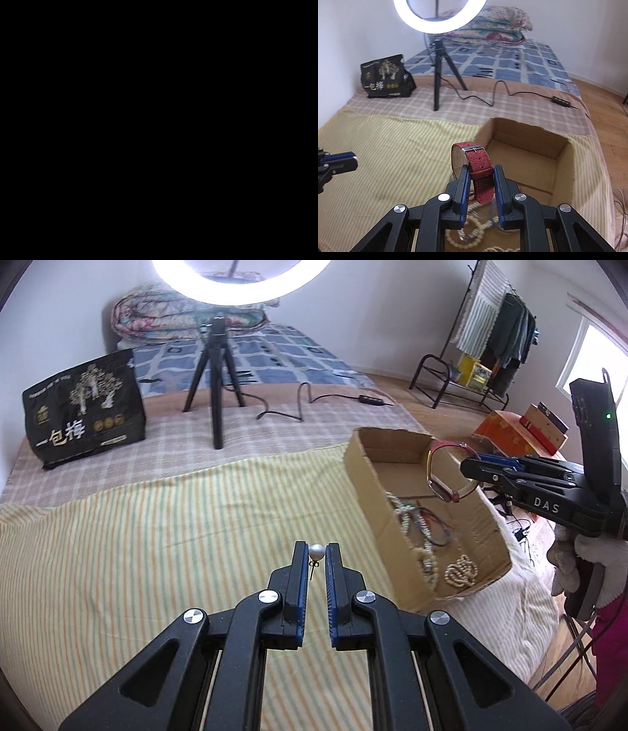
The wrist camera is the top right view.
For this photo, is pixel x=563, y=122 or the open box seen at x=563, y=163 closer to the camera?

The open box seen at x=563, y=163

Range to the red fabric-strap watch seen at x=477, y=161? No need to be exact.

~12 centimetres

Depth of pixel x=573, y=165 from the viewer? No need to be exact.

~20 centimetres

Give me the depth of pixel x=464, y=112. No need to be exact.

~40 centimetres

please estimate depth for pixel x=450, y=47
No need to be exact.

~95 centimetres

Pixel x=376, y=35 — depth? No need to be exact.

~55 centimetres

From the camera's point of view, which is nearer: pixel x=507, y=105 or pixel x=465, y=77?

Pixel x=507, y=105

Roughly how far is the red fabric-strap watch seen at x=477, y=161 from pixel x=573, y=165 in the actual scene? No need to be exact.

~18 centimetres

